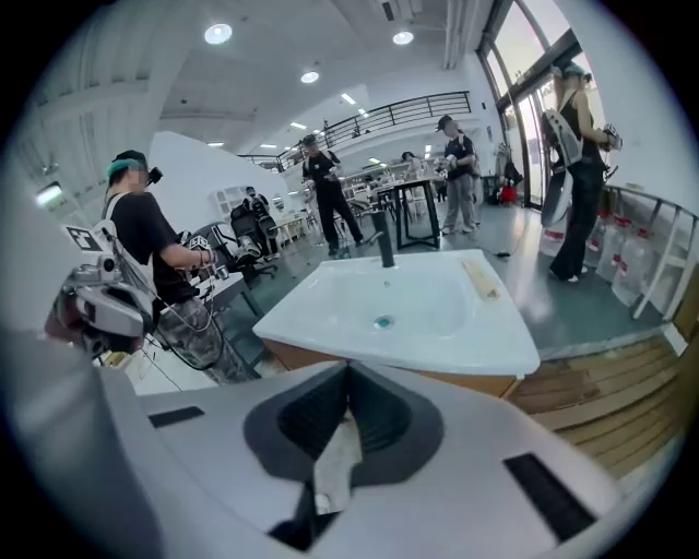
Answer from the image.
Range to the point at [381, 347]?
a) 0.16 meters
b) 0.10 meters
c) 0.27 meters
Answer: c
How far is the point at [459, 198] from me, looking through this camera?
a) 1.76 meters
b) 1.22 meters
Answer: a
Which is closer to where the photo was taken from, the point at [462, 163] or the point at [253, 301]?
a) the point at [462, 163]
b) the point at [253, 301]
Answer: b
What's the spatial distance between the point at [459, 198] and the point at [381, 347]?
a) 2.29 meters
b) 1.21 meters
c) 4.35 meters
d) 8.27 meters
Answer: a
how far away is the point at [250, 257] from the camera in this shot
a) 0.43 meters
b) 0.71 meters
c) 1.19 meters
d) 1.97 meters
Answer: d
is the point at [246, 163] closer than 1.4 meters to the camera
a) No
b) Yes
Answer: a
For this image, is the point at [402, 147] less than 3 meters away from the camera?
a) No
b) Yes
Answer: a
